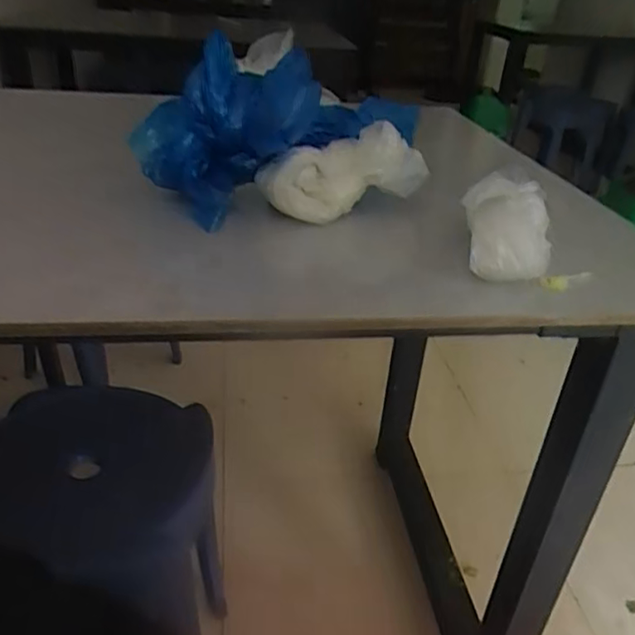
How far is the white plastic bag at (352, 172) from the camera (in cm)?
51.3
